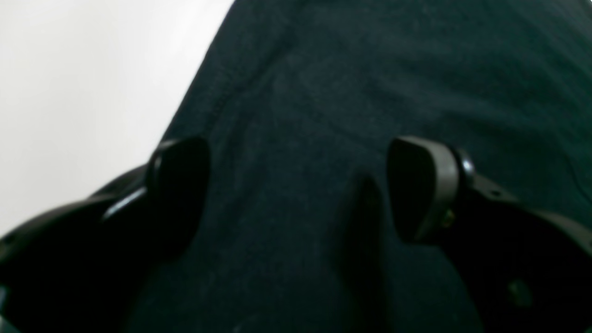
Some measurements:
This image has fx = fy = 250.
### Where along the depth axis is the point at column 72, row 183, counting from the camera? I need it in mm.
106 mm.

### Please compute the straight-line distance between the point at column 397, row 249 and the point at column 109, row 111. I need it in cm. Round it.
14 cm.

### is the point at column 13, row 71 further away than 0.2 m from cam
No.

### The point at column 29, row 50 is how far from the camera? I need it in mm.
113 mm.

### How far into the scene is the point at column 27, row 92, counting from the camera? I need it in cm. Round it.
11 cm.

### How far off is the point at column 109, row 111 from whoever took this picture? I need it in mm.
114 mm.

